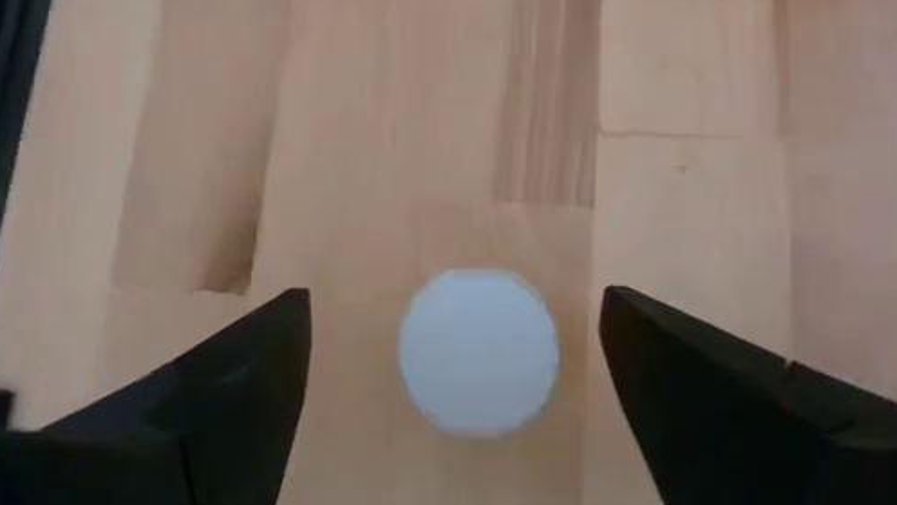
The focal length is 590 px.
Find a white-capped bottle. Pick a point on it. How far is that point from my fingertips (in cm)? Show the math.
Where the fingertips would meet: pixel (455, 308), depth ≈ 10.9 cm
White-capped bottle: pixel (478, 350), depth ≈ 9.3 cm
Ahead = object depth − fingertip depth = 9.3 − 10.9 = -1.6 cm
Right of the fingertips ≈ 0.2 cm
Down from the fingertips ≈ 0.4 cm
Distance = √(ahead² + right² + down²) = √((-1.6)² + 0.2² + 0.4²) = 1.7 cm
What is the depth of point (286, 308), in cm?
9.4
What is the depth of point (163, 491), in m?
0.054
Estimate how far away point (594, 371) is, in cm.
14.4
